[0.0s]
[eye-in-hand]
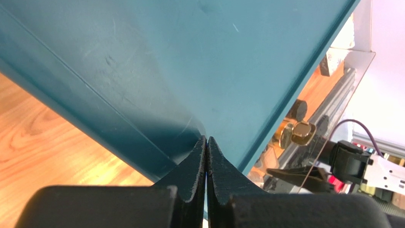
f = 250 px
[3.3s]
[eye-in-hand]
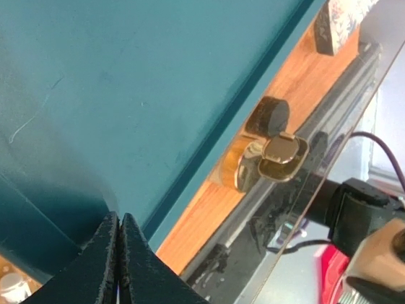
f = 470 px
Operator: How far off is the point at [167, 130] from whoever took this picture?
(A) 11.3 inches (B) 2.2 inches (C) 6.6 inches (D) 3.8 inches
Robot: C
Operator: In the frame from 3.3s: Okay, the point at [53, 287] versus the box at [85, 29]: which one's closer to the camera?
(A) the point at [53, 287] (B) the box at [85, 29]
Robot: A
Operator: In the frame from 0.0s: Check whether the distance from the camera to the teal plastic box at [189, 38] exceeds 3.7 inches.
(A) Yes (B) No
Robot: A
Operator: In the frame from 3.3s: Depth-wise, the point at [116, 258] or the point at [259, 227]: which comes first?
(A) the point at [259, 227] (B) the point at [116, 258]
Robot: B
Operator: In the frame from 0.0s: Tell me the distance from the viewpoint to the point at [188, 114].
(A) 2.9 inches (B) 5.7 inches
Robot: B
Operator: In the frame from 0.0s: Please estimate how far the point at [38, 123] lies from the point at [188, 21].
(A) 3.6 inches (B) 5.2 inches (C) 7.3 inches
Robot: C
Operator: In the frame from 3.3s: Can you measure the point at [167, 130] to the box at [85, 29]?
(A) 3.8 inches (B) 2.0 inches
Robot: B
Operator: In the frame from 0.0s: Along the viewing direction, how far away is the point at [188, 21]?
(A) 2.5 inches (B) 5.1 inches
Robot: B
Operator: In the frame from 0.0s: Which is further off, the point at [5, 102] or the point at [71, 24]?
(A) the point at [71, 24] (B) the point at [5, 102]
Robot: B
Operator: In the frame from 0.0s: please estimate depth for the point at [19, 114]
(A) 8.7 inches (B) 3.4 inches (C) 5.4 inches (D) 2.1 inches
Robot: A
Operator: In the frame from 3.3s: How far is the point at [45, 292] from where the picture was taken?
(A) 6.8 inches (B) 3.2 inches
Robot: B
